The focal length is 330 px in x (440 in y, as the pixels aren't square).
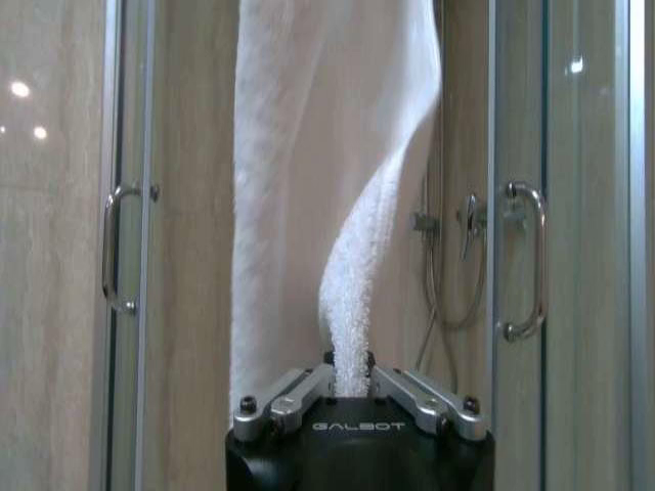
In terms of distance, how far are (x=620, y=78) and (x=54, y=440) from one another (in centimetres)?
130.2

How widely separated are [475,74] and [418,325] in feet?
1.924

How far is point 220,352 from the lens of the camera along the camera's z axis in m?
1.003

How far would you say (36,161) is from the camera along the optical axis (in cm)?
76.4

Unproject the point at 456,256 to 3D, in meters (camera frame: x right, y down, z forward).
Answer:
(0.368, 0.012, 0.974)

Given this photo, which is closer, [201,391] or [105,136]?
[105,136]

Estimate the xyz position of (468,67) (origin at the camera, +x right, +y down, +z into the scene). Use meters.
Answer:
(0.398, -0.401, 0.964)

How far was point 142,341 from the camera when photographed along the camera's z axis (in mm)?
510

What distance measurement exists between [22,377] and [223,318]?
460 millimetres

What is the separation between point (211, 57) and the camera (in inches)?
40.28

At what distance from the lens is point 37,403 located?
76.0 centimetres

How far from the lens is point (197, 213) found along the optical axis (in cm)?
97.8

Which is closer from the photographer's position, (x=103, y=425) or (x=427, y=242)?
(x=103, y=425)

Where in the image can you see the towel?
(348, 308)

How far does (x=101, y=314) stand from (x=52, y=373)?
13.9cm

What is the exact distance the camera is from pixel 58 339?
2.565 ft

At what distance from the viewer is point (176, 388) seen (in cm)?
91.7
